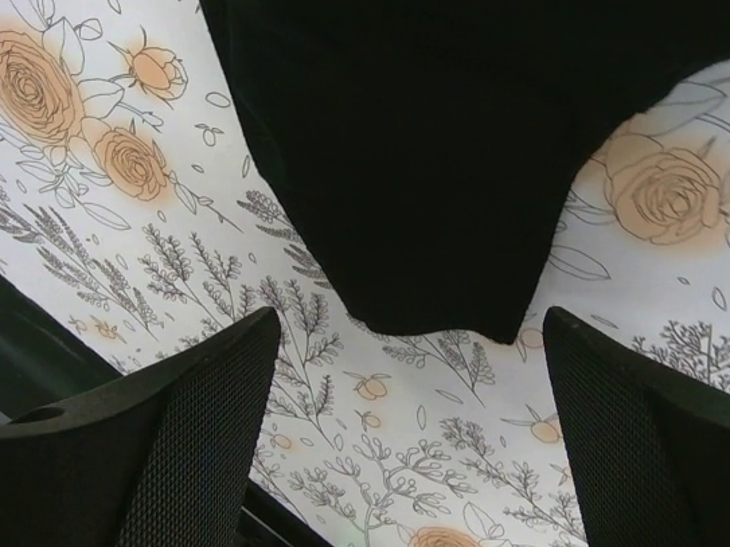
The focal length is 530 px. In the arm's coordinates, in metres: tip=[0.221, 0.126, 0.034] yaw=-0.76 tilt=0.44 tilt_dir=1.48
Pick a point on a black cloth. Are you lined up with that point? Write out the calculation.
Black cloth: pixel (430, 73)
Where the gripper would land: (429, 279)
Error right in the picture ≈ 0.000 m
Error up in the picture ≈ 0.064 m
Picture right, in the arm's axes = (cos(yaw), sin(yaw)) = (cos(-0.76), sin(-0.76)) = (0.725, -0.689)
Picture up, in the arm's axes = (-sin(yaw), cos(yaw)) = (0.689, 0.725)
Move = error right * picture right + error up * picture up = 0.000 * (0.725, -0.689) + 0.064 * (0.689, 0.725) = (0.044, 0.046) m
New position = tip + move = (0.221, 0.126) + (0.044, 0.046) = (0.265, 0.172) m
Length of the move = sqrt(0.044^2 + 0.046^2) = 0.064 m
Lined up (within 0.02 m)? 0.064 >= 0.02, so no
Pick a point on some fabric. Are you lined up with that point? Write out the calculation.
Fabric: pixel (176, 241)
Where the gripper would land: (429, 279)
Error right in the picture ≈ -0.098 m
Error up in the picture ≈ -0.004 m
Picture right, in the arm's axes = (cos(yaw), sin(yaw)) = (cos(-0.76), sin(-0.76)) = (0.725, -0.689)
Picture up, in the arm's axes = (-sin(yaw), cos(yaw)) = (0.689, 0.725)
Move = error right * picture right + error up * picture up = -0.098 * (0.725, -0.689) + (-0.004) * (0.689, 0.725) = (-0.074, 0.065) m
New position = tip + move = (0.221, 0.126) + (-0.074, 0.065) = (0.147, 0.191) m
Length of the move = sqrt((-0.074)^2 + 0.065^2) = 0.098 m
Lined up (within 0.02 m)? 0.098 >= 0.02, so no
